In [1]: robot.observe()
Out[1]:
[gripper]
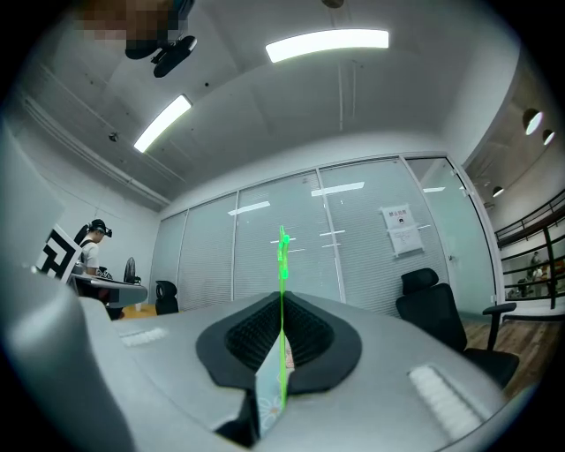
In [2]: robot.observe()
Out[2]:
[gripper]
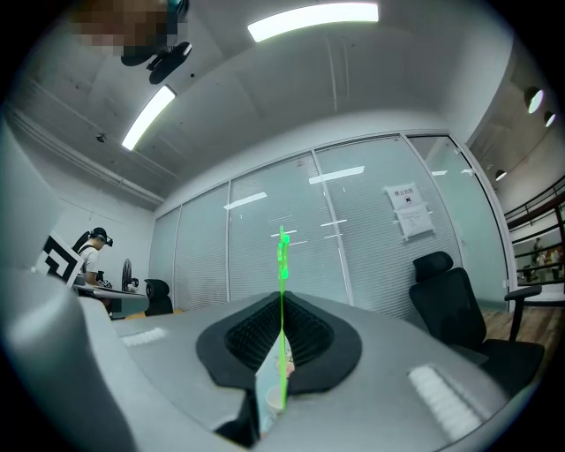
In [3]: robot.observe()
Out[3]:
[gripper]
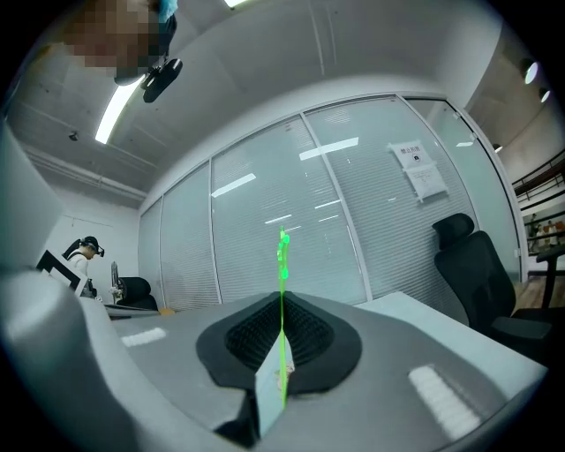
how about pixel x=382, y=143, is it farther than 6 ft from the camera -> No
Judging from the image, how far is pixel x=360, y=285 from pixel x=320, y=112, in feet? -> About 5.0 ft
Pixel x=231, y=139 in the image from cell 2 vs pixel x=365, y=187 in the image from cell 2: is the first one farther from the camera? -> Yes
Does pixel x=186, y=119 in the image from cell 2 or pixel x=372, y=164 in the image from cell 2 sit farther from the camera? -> Pixel x=186, y=119 in the image from cell 2
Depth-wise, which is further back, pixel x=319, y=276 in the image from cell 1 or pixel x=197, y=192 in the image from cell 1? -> Pixel x=197, y=192 in the image from cell 1
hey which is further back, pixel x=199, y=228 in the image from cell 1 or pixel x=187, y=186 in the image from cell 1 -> Pixel x=187, y=186 in the image from cell 1
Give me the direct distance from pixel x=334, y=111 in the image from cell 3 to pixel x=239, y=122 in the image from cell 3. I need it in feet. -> About 3.7 ft
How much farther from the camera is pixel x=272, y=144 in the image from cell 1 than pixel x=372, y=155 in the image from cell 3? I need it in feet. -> 3.9 ft
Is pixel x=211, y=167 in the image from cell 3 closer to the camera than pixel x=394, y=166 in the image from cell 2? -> No
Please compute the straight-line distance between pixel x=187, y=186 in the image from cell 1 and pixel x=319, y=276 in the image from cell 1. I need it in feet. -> About 9.9 ft
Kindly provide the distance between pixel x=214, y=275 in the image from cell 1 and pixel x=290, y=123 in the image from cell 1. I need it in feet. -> About 8.9 ft
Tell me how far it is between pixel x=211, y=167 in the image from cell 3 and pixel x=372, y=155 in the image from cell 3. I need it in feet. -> About 5.2 ft
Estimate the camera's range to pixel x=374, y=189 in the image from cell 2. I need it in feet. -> About 3.5 ft
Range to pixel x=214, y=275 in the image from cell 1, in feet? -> About 5.0 ft
